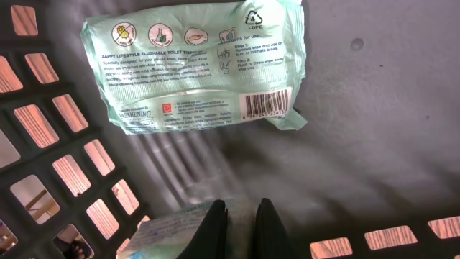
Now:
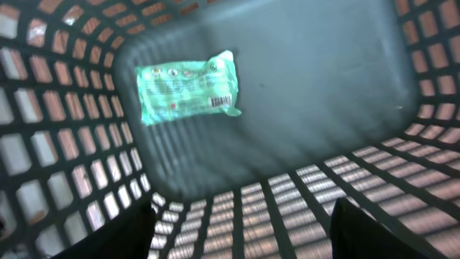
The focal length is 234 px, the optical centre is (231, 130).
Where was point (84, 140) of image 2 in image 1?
out of view
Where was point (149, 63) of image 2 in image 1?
[112, 12]
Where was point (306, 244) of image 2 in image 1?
out of view
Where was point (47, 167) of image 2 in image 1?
out of view
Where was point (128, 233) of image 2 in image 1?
on the gripper
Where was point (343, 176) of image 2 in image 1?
out of view
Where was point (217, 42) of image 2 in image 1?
out of view
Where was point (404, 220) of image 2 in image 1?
out of view
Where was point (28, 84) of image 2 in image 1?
out of view
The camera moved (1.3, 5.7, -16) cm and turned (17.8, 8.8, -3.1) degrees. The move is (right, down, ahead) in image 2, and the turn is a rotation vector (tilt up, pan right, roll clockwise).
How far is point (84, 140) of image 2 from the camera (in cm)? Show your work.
Same point in image 1: out of view, so can't triangulate
Estimated depth ≈ 22.5 cm
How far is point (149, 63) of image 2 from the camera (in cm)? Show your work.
Same point in image 1: (112, 12)
Lens distortion: small
With the camera's turn undone = (112, 12) rotated by (-17.8, -8.8, 3.1) degrees = (83, 80)
Parallax in x = 83 - 149 = -66 px
Pixels from centre = 83 - 231 = -148 px
Depth = (focal length * move right - pixels from centre * move ahead) / parallax = (234 * 1.3 - (-148) * (-16)) / (-66) = (304.2 - 2368) / (-66) = -2063.8 / (-66) = 31.3 cm
